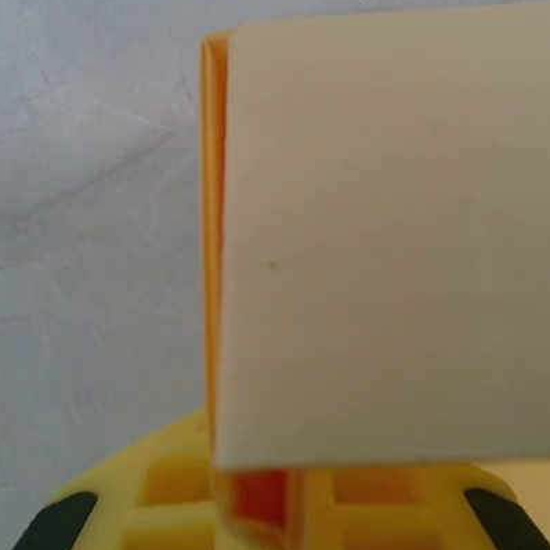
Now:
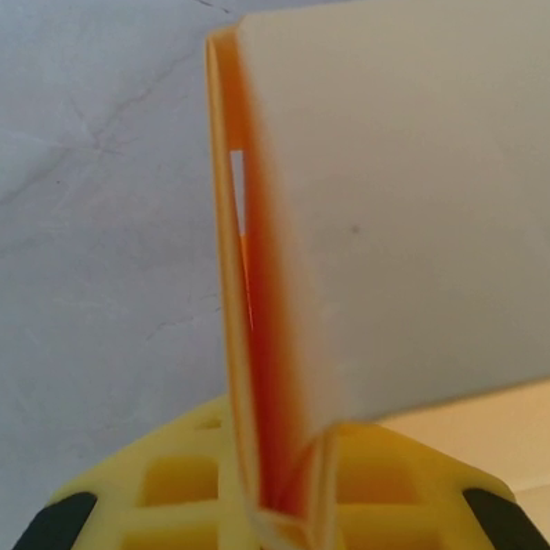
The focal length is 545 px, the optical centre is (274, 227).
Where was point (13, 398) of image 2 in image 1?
[65, 406]
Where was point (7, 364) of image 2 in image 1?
[66, 365]
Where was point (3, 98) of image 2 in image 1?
[112, 71]
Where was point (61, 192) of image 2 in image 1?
[156, 179]
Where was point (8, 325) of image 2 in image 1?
[75, 320]
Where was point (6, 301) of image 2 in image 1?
[77, 293]
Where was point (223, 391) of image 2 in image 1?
hidden
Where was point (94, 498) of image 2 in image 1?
on the gripper
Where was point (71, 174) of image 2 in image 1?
[169, 160]
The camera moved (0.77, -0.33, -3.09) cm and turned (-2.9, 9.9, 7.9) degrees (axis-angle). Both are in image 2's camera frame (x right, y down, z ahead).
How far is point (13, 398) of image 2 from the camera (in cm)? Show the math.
Same point in image 1: (65, 406)
Lens distortion: small
Without the rotation = (65, 406) rotated by (2.9, -9.9, -7.9) degrees = (-19, 425)
Parallax in x = -19 - 13 = -32 px
Pixels from centre = -19 - 274 = -293 px
Depth = (focal length × move right - pixels from centre × move ahead) / parallax = (545 × 0.77 - (-293) × (-3.09)) / (-32) = (419.65 - 905.37) / (-32) = -485.72 / (-32) = 15.2 cm
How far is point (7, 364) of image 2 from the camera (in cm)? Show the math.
Same point in image 1: (66, 365)
Lens distortion: small
Without the rotation = (66, 365) rotated by (2.9, -9.9, -7.9) degrees = (-25, 382)
Parallax in x = -25 - 7 = -32 px
Pixels from centre = -25 - 274 = -299 px
Depth = (focal length × move right - pixels from centre × move ahead) / parallax = (545 × 0.77 - (-299) × (-3.09)) / (-32) = (419.65 - 923.91) / (-32) = -504.26 / (-32) = 15.8 cm
